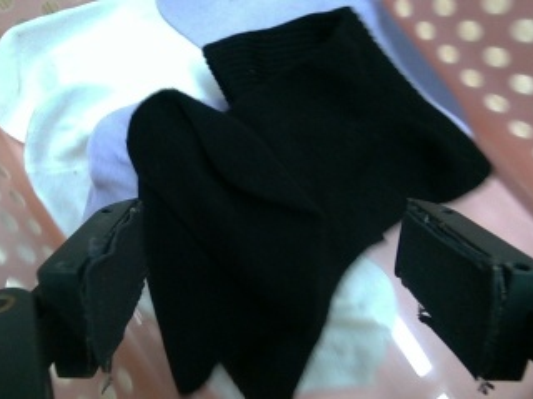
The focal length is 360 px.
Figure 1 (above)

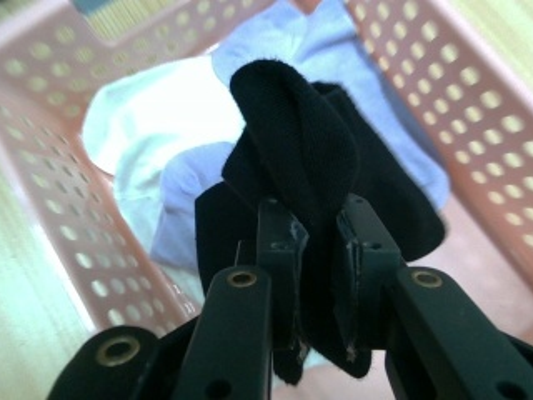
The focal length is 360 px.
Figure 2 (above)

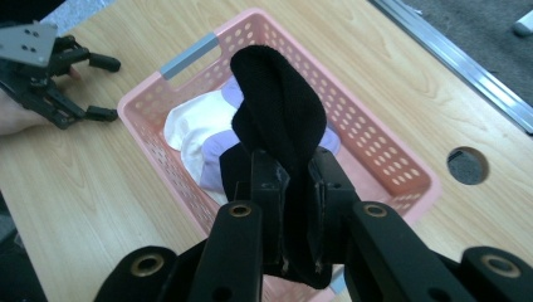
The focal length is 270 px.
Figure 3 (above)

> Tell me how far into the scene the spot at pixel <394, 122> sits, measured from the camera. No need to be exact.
The depth of the spot at pixel <394, 122> is 0.36 meters.
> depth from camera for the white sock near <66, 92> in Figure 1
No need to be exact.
The z-distance from the camera to the white sock near <66, 92> in Figure 1 is 0.16 meters.
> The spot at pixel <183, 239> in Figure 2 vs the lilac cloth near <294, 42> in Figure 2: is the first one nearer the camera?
yes
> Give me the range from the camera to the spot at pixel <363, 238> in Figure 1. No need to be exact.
The estimated depth of the spot at pixel <363, 238> in Figure 1 from the camera is 0.16 meters.
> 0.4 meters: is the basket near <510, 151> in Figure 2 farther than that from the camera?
no
